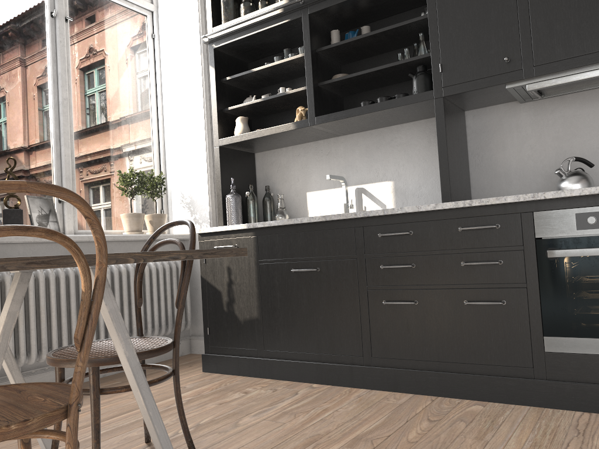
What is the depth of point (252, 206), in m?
3.629
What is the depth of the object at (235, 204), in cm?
361.0
